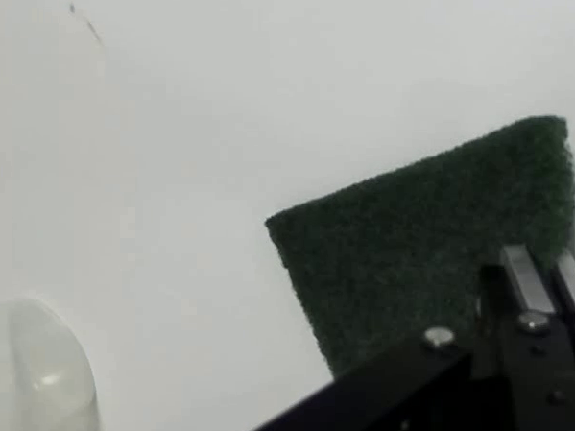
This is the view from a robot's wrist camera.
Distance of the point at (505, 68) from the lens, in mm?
I'd estimate 169 millimeters.
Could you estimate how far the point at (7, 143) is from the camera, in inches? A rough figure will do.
About 13 inches.
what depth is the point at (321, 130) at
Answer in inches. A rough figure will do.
Around 8 inches.
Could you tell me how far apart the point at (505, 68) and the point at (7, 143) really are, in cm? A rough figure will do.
Estimated: 26 centimeters.
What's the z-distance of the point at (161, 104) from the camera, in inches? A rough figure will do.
Its depth is about 10 inches.
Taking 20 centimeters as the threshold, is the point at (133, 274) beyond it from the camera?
yes
